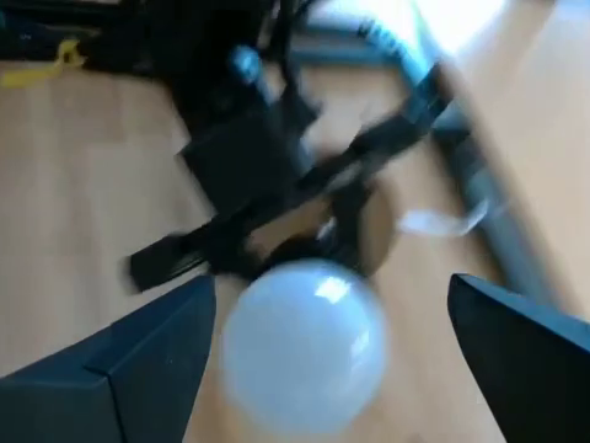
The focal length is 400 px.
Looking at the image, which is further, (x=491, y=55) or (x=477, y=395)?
(x=491, y=55)

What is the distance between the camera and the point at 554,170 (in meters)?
0.684

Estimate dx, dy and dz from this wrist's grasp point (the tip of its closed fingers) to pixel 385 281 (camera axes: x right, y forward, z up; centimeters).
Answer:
(9.2, 34.7, -4.9)

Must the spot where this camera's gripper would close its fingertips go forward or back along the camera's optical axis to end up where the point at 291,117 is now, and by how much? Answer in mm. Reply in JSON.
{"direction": "forward", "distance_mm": 50}

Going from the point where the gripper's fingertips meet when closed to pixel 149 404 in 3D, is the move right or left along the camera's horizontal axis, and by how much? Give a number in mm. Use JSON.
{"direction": "left", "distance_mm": 37}

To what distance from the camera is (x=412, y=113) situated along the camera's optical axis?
20.8 centimetres

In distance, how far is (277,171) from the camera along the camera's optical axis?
0.526 feet

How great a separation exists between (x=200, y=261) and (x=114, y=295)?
183 millimetres

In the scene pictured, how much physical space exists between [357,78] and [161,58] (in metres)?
0.437

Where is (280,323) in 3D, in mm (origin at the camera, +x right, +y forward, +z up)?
(-5, 141, -36)

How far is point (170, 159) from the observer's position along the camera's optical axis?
1.416 feet

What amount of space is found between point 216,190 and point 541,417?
128 mm

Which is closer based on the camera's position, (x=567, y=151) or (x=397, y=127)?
(x=397, y=127)

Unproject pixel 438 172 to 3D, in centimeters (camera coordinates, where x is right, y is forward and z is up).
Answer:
(20.3, 56.2, 6.9)

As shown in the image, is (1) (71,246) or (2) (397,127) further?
(1) (71,246)

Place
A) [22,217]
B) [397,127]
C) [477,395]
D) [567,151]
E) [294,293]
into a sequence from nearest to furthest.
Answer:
[294,293], [397,127], [22,217], [477,395], [567,151]

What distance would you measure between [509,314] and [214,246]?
0.160m

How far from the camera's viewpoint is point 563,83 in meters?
0.830

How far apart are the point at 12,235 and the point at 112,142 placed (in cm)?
13.1

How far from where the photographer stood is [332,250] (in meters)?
0.220

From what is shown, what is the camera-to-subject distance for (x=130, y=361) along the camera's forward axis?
0.209 feet

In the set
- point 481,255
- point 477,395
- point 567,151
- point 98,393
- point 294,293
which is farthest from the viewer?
point 567,151

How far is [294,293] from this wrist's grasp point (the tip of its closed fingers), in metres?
0.037

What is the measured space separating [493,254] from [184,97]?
18.06 inches

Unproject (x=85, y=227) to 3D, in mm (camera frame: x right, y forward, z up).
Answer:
(-196, 373, -5)

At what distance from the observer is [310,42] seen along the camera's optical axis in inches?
22.55

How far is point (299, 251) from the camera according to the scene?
22.4cm
